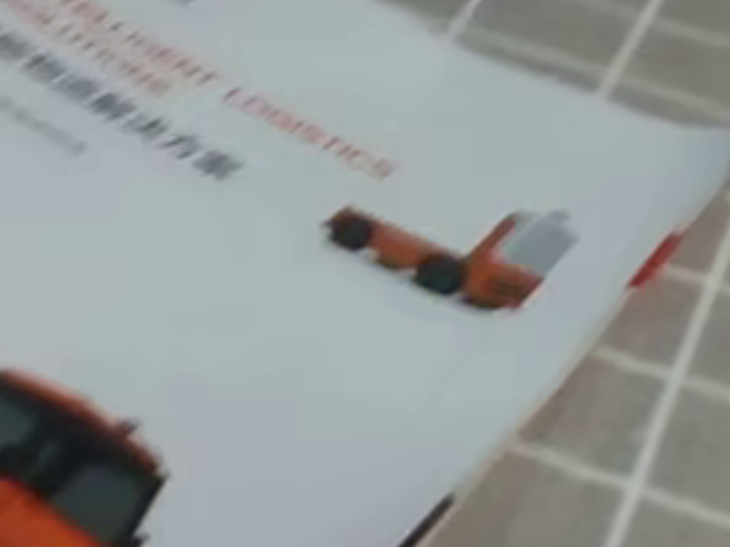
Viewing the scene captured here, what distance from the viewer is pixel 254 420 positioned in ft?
1.052

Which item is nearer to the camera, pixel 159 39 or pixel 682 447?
pixel 682 447

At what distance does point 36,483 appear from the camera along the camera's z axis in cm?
30.1

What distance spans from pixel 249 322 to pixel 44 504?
0.064 m

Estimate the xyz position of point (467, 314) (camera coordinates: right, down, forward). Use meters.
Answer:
(0.022, 0.009, 0.353)

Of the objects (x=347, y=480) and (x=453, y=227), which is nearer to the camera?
(x=347, y=480)

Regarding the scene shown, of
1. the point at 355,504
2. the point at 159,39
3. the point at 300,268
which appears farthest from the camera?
the point at 159,39

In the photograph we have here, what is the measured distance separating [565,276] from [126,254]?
0.096 metres

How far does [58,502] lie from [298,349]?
0.063 metres

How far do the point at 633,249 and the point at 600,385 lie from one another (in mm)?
46

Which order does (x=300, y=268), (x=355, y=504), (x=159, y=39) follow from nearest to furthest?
1. (x=355, y=504)
2. (x=300, y=268)
3. (x=159, y=39)

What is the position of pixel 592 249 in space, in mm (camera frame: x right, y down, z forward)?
(51, -5, 376)

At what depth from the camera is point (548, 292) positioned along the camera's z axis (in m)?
0.363

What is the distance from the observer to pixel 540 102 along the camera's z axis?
41.5 centimetres

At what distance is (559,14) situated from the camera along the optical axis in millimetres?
446

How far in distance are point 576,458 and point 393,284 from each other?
0.058m

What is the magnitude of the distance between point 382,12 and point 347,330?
0.393 feet

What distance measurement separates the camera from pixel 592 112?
41.5 cm

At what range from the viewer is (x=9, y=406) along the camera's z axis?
0.314 metres

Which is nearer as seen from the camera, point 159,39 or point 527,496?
point 527,496

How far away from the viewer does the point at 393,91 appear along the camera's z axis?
1.341 feet

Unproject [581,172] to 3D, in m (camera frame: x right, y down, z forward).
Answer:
(0.051, -0.024, 0.396)

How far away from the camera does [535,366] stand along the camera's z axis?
1.131 feet
